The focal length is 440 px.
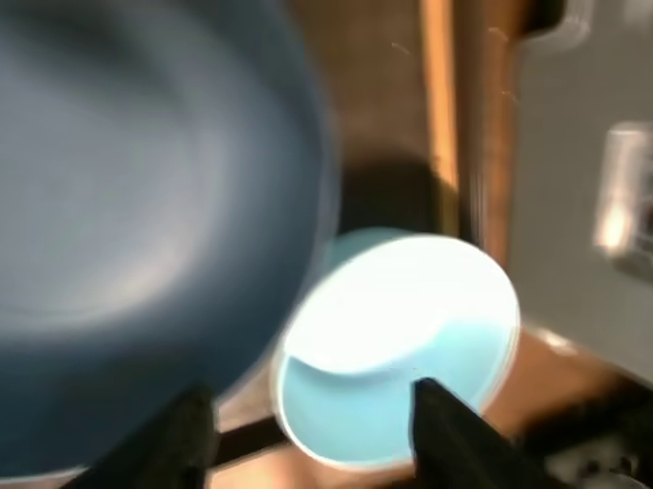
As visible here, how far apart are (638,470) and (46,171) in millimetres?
409

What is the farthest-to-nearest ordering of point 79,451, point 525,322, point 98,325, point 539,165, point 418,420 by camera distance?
point 525,322 > point 539,165 > point 98,325 > point 79,451 > point 418,420

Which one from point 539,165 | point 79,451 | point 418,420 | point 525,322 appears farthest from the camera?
point 525,322

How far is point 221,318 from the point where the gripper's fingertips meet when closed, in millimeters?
99

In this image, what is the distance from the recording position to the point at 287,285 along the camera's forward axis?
17.3 centimetres

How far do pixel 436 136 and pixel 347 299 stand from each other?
0.092 m

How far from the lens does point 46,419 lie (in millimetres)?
164

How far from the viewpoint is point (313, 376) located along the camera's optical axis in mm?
238

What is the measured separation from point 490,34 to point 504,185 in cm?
7.6

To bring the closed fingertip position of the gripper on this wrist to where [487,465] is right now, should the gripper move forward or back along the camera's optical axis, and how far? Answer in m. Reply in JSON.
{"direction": "back", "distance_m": 0.035}

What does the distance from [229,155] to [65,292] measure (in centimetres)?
9.2

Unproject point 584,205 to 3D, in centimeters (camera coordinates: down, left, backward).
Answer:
(-1.8, -11.6, -20.4)

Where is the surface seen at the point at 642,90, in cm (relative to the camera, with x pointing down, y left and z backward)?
(-5.8, -11.8, -16.9)

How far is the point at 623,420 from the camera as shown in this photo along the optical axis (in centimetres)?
33.0

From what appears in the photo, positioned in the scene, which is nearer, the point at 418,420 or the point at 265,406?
the point at 418,420

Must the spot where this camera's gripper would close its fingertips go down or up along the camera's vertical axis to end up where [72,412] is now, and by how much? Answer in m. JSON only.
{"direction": "down", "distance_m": 0.032}

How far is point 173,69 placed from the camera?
0.168 meters

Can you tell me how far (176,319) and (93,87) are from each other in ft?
0.327

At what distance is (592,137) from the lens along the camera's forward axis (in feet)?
0.629

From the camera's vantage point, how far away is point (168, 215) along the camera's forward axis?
18.7cm

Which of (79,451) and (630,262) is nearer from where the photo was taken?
(79,451)

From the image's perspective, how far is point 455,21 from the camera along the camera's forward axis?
19.9cm

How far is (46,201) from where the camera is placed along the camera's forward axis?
0.169m

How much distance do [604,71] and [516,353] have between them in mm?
181

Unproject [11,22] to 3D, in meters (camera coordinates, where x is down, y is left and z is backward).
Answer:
(-0.077, 0.109, -0.146)

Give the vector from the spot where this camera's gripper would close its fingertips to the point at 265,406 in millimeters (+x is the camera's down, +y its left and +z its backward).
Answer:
(55, 29, -145)
